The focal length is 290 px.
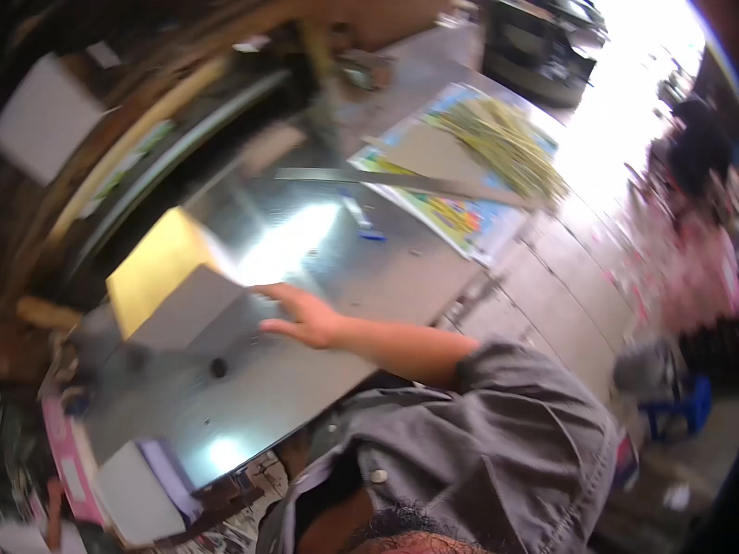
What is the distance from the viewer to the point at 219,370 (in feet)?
1.559

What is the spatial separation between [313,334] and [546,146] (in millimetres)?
649

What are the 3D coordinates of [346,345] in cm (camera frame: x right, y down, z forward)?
(-3.2, 9.6, 39.8)

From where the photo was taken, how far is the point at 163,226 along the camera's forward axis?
412 millimetres

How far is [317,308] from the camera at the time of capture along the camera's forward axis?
1.430 ft

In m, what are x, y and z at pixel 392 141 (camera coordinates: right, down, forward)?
(0.058, -0.294, 0.577)

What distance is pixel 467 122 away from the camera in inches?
21.99

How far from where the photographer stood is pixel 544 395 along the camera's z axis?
0.189 m

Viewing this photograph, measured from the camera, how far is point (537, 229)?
4.048 feet

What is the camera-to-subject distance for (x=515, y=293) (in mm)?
1165

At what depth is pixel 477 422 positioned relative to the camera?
20.5cm

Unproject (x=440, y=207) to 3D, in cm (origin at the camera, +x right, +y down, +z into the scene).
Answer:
(13.9, -13.2, 53.3)

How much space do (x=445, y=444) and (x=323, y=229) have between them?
81.4cm

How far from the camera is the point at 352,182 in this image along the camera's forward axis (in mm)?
575
